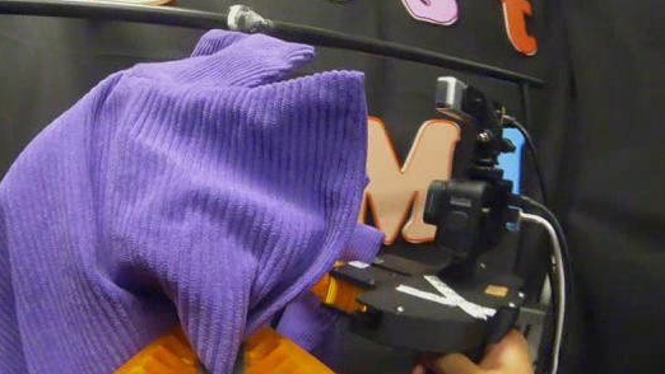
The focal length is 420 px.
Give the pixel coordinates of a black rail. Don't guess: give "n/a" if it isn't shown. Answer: 171,12
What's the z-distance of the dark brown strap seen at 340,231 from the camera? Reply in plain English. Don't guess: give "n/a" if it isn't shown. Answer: n/a
